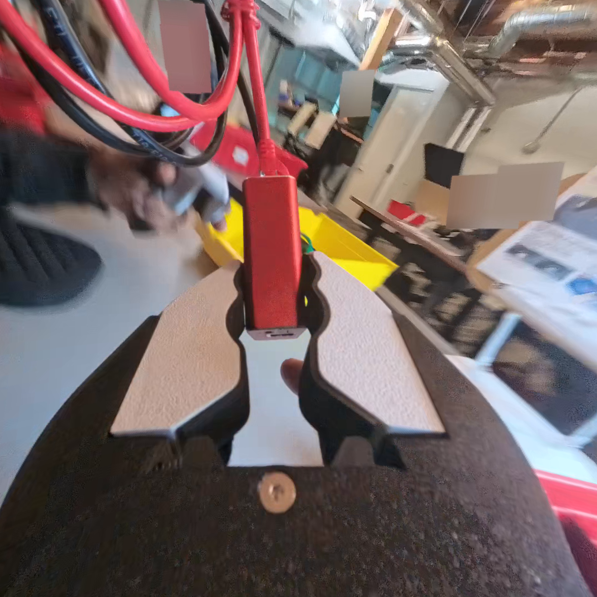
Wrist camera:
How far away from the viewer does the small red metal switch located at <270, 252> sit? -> 115 mm.
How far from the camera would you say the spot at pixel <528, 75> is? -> 4053 mm.
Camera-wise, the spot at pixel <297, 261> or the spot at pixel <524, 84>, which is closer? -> The spot at pixel <297, 261>.
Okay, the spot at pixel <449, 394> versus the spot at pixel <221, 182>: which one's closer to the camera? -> The spot at pixel <449, 394>.
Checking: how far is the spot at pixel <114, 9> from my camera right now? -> 68 mm.
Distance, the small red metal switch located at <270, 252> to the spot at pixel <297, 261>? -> 11 mm.
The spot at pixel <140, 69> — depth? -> 78 mm.
